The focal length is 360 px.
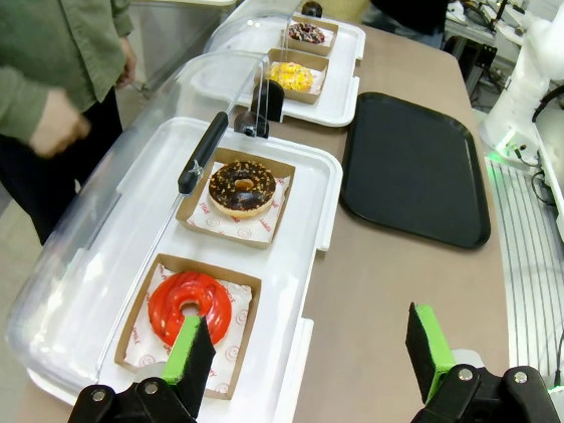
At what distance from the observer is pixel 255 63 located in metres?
0.416

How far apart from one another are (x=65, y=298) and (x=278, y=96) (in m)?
0.460

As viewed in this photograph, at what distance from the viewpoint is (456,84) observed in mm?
842

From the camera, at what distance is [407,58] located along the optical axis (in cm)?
88.2

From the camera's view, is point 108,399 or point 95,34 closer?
point 108,399

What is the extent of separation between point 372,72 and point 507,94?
15.74 inches

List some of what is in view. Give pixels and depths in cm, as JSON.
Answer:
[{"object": "crumb-topped chocolate donut", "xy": [243, 187], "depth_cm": 50.4}, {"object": "red-glazed donut", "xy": [190, 306], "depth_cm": 39.5}]

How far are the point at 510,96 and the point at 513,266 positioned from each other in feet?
1.521

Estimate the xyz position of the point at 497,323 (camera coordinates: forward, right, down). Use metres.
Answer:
(0.450, 0.314, 0.163)

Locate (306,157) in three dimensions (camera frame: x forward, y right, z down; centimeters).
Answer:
(56.9, 3.9, -8.6)

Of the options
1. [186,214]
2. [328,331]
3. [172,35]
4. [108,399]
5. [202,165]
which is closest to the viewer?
[108,399]

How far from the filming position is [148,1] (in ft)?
3.276

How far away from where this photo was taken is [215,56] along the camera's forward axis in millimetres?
438

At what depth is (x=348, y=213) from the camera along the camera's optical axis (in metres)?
0.536

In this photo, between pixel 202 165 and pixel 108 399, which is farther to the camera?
pixel 202 165

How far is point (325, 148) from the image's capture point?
0.620 m

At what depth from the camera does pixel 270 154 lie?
573 mm

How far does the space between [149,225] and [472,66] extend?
1.929 meters
